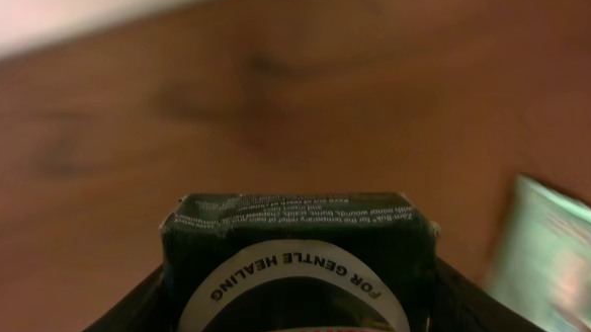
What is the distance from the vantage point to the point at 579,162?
282mm

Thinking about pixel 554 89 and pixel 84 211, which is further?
pixel 554 89

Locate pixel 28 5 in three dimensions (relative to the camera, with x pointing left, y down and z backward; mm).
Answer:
(194, -117, -227)

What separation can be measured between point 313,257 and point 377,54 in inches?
9.49

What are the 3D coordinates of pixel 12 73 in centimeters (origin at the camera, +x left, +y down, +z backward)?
(20.8, -6.8, -23.0)

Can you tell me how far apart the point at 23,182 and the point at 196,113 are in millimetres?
129

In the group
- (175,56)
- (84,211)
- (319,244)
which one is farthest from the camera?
(175,56)

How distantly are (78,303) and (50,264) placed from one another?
0.033 metres

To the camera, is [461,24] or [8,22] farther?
[461,24]

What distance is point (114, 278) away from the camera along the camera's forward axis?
222 mm

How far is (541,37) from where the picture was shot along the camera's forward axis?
11.67 inches

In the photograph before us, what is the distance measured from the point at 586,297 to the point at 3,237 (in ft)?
1.366

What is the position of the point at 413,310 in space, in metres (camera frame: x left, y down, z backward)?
(-0.026, 0.032, -0.074)

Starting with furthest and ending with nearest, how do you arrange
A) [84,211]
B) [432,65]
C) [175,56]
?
[432,65] > [175,56] > [84,211]

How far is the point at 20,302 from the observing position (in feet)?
0.696

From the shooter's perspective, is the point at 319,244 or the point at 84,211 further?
the point at 84,211

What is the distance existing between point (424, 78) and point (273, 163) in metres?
0.145

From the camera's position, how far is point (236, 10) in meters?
0.261

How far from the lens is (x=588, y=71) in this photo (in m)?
0.297

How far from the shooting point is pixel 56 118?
230 mm

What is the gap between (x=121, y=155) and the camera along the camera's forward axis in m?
0.233

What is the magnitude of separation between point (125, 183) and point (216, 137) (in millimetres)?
72

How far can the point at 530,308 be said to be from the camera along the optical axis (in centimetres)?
24.7
